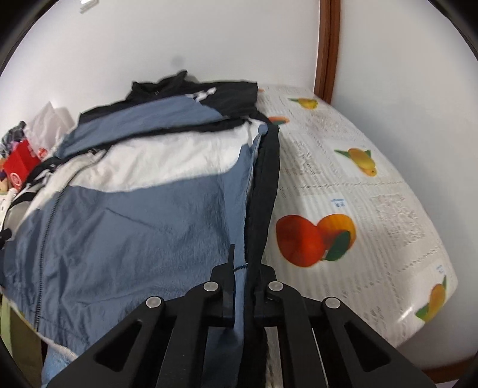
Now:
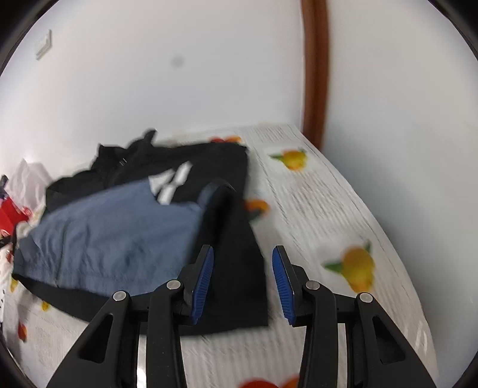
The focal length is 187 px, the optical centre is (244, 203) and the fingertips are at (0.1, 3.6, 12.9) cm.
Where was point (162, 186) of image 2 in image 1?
[199, 96]
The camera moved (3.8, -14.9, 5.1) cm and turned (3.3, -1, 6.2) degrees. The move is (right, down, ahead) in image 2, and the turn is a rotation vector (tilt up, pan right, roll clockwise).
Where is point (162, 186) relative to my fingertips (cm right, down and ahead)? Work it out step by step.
Same point in image 1: (199, 96)
Lens distortion: too large to triangulate
Depth by eye ≈ 29.1 cm
Right of the camera ≈ -13.6 cm
Down from the camera ≈ -2.8 cm
From the fingertips = (right, down, depth) − fingertips = (-13.6, -2.8, 29.1) − (0.1, 3.6, 12.9) = (-13.7, -6.4, 16.2) cm
Would the fingertips close on that exact spot? no
